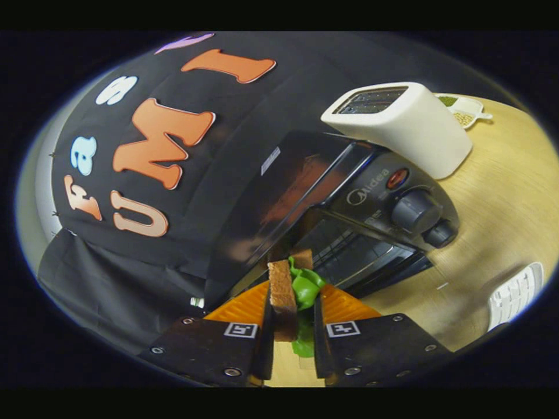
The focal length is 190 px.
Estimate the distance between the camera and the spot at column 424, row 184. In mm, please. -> 103 mm
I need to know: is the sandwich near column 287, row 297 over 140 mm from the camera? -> No
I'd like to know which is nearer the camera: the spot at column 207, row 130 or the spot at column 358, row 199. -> The spot at column 358, row 199
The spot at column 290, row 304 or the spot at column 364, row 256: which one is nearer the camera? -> The spot at column 290, row 304
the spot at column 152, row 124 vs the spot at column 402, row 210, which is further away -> The spot at column 152, row 124
